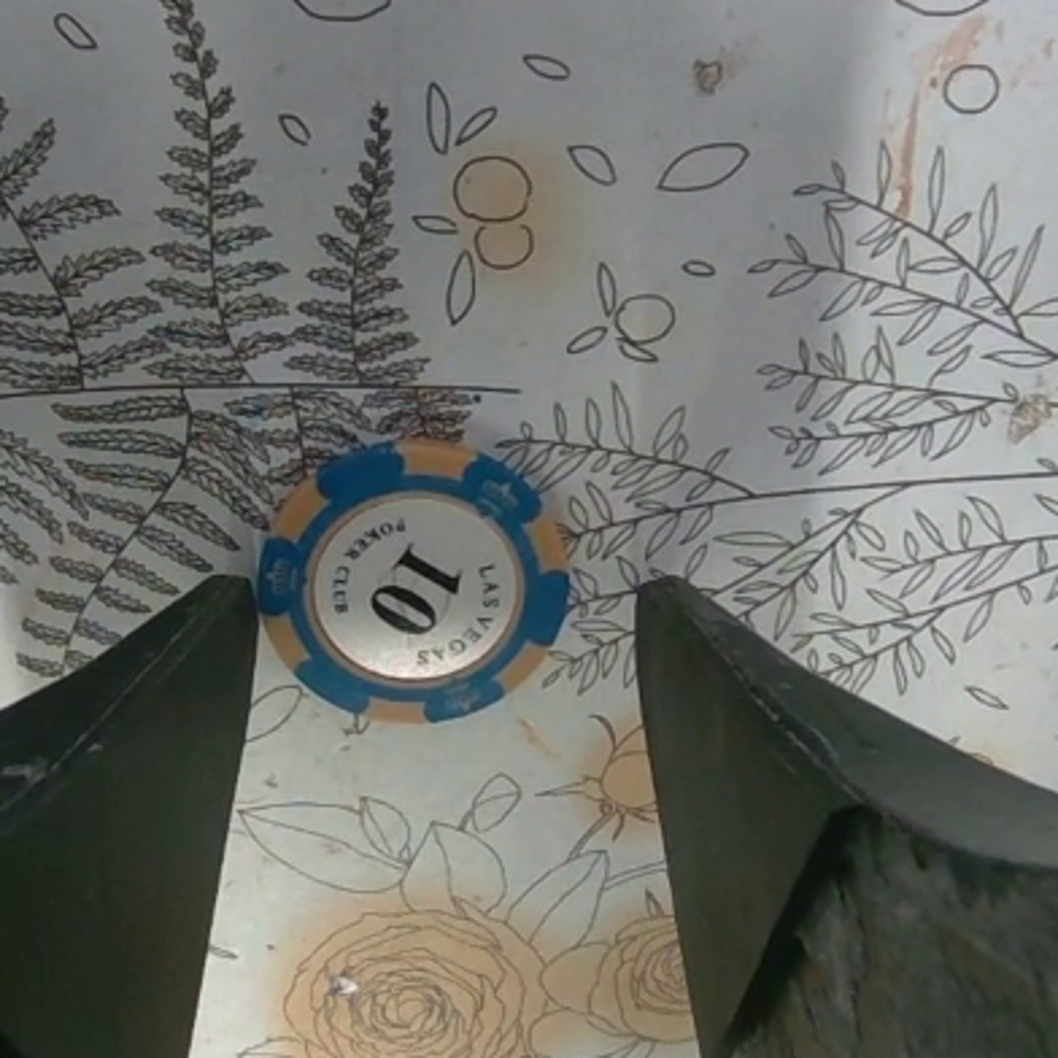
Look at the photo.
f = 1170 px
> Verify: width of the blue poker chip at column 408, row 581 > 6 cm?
no
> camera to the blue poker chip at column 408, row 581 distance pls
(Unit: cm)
The camera sees the blue poker chip at column 408, row 581 at a depth of 15.1 cm.
